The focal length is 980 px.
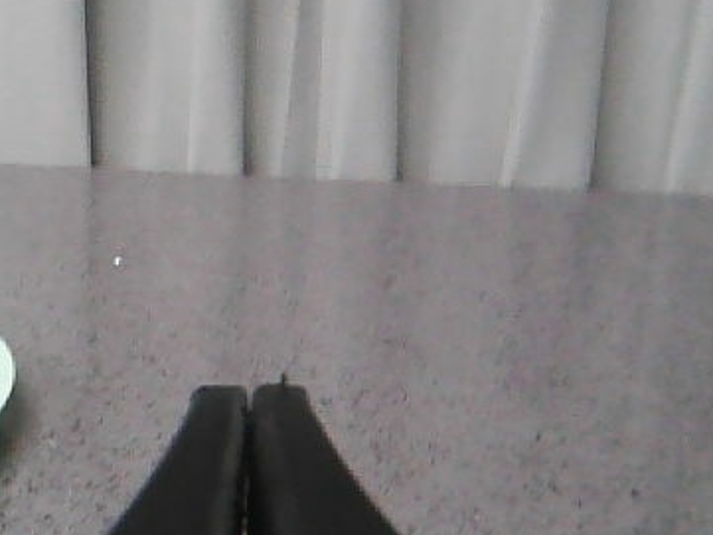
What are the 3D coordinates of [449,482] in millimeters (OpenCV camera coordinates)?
(34, 80, 374)

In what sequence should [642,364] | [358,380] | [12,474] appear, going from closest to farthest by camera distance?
1. [12,474]
2. [358,380]
3. [642,364]

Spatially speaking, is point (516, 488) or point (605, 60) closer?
point (516, 488)

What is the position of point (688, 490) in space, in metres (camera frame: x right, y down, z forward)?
(0.122, 0.083, 0.387)

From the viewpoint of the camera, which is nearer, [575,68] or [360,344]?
[360,344]

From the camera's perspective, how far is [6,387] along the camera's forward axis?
0.386 m

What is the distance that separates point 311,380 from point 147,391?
0.075 m

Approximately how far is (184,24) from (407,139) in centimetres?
20.4

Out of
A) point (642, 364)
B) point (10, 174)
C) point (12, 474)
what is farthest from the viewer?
point (10, 174)

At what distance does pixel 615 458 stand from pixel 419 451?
7.7 cm

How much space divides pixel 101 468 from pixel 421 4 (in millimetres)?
509

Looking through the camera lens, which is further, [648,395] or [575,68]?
[575,68]

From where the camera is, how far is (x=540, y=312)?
52.3 centimetres

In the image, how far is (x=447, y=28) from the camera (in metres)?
0.777

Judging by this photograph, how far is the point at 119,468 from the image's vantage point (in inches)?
14.88

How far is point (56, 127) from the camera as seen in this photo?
2.555 feet

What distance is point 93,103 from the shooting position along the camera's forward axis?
787 millimetres

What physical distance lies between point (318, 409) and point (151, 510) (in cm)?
34.6

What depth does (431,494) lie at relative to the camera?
1.201ft

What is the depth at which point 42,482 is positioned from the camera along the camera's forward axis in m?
0.365

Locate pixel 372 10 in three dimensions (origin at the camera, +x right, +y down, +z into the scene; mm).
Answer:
(12, -201, 756)

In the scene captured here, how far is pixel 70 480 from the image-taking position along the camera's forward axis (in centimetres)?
36.8

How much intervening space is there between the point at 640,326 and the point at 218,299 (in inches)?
8.86
